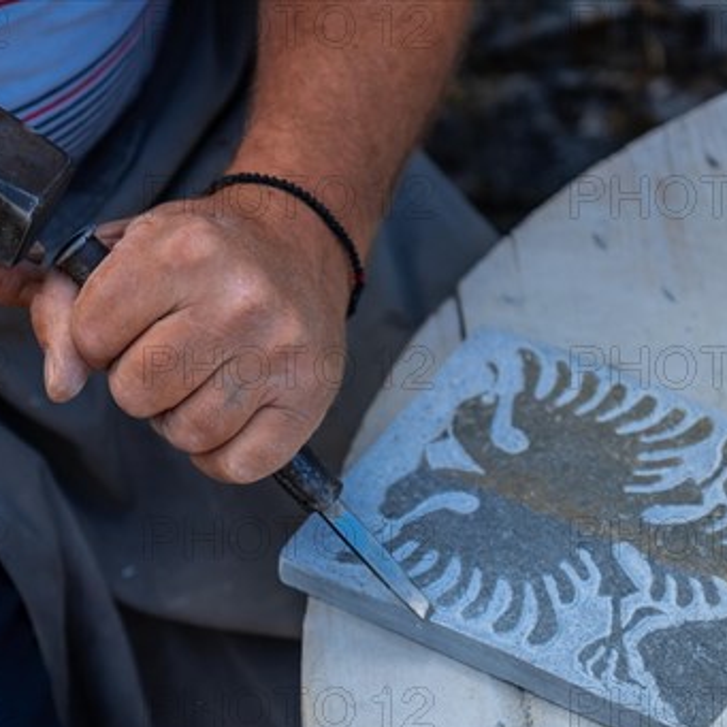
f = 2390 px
Prompt: What is the maximum extent of the chisel handle at (297, 470)? Answer in mm. Digits only.
Response: 124

Prompt: What's the distance to the chisel handle at (297, 470) from the camera position? Answer in mm. Digits only.
Response: 805

